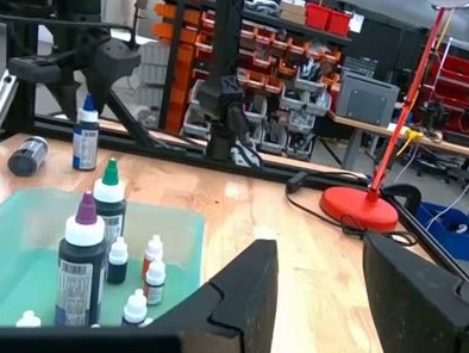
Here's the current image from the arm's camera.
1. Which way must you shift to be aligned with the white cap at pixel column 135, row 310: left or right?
left
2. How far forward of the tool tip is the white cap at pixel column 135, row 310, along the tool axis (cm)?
about 16.0 centimetres
